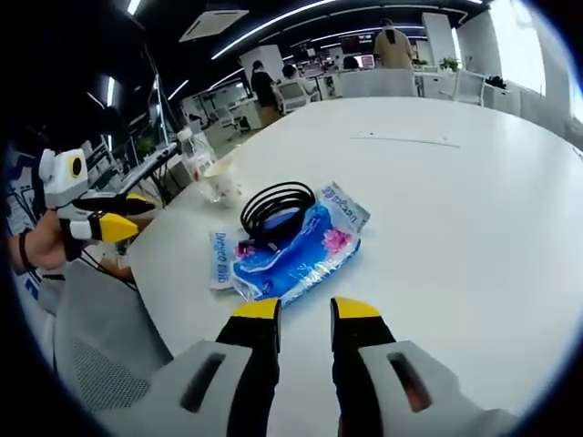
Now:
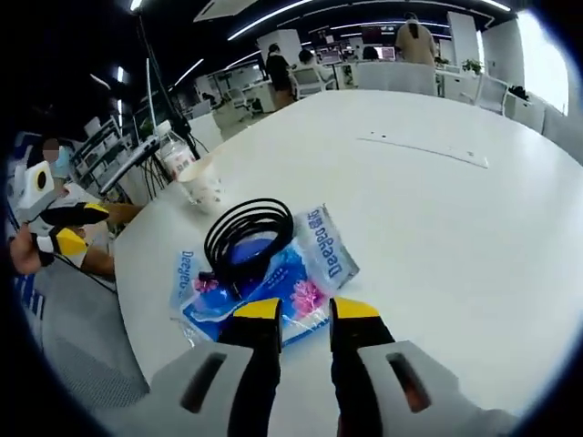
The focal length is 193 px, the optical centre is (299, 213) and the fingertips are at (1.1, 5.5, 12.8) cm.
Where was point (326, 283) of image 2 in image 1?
[349, 227]
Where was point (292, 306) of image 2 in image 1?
[325, 248]
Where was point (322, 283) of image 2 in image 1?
[345, 228]
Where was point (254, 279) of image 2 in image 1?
[290, 236]
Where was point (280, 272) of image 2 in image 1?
[313, 221]
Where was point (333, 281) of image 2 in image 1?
[353, 226]
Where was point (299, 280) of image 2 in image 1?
[327, 230]
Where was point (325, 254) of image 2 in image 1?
[343, 209]
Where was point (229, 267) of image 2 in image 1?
[264, 232]
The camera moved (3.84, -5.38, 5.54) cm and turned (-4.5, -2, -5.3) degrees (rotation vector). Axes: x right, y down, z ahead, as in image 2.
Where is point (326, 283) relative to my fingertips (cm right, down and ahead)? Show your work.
In image 1: (349, 227)
Lens distortion: small
Corrected for the turn = (349, 227) rotated by (4.5, 2, 5.3) degrees = (355, 217)
Disparity in y = 217 - 283 = -66 px
Pixels from centre = 217 - 213 = 4 px
Depth = (focal length * move down - pixels from centre * move ahead) / disparity = (193 * (-5.38) - 4 * 5.54) / (-66) = (-1038.34 - 22.16) / (-66) = -1060.5 / (-66) = 16.1 cm
Right of the camera ≈ 2.4 cm
Down from the camera ≈ 6.2 cm
From the fingertips = (right, down, depth) - fingertips = (2.4, 6.2, 16.1) - (1.1, 5.5, 12.8) = (1.3, 0.7, 3.3) cm
Between the fingers? no
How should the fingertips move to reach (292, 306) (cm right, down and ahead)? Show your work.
In image 1: (325, 248)
Lens distortion: too large to triangulate
Depth by eye ≈ 14.7 cm
Right of the camera ≈ -0.6 cm
Down from the camera ≈ 7.7 cm
From the fingertips = (right, down, depth) - fingertips = (-0.6, 7.7, 14.7) - (1.1, 5.5, 12.8) = (-1.7, 2.2, 1.9) cm
Between the fingers? no
